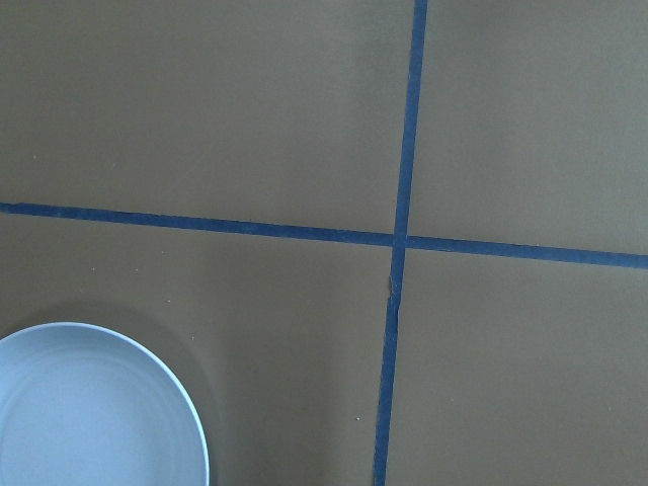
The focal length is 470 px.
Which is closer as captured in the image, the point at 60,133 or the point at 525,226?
the point at 525,226

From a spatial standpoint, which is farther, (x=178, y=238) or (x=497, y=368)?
(x=178, y=238)

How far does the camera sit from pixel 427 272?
373 millimetres

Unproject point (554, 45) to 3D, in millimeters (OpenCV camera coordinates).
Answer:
(184, -158, 375)

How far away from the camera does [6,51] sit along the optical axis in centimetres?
41.7

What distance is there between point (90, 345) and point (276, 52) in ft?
0.942

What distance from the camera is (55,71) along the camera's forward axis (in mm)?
411

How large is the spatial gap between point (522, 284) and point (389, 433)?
0.517 feet

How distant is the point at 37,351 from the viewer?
38.1 cm

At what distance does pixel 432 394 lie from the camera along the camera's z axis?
1.205 ft

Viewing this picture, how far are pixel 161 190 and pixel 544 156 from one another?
0.314 meters

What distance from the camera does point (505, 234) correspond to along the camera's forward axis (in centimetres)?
36.9

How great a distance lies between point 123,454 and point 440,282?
29.4 centimetres

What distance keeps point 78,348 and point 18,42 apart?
0.278 metres

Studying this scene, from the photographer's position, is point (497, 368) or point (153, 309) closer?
point (497, 368)

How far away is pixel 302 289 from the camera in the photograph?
381 mm

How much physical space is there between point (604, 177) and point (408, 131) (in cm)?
15.7

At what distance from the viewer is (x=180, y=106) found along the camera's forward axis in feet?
1.310

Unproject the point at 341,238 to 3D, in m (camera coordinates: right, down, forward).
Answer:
(0.013, -0.002, 0.381)

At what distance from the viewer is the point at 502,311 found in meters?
0.366

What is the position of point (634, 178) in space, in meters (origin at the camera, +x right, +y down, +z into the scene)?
(0.240, -0.049, 0.363)
